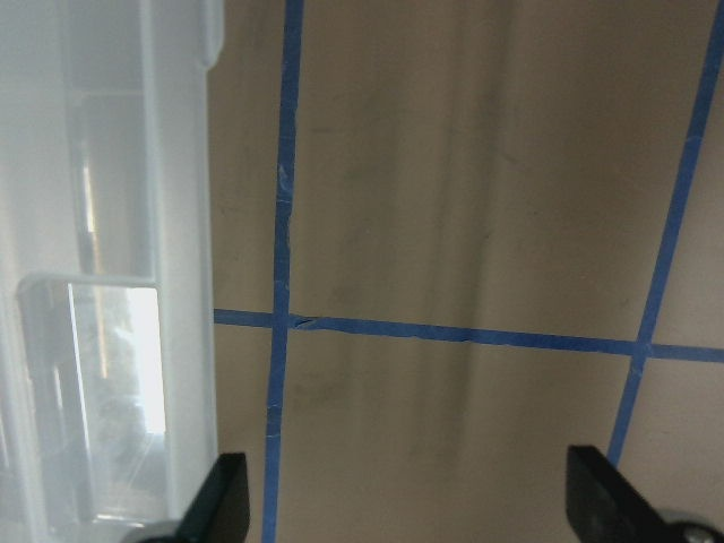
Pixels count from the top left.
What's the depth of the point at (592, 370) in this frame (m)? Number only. 0.348
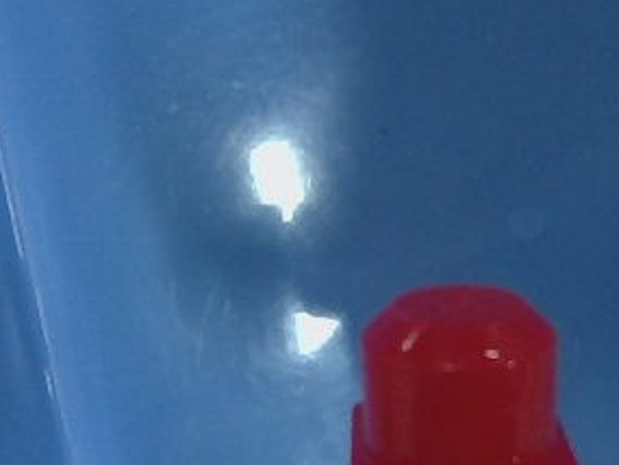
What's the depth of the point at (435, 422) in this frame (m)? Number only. 0.131
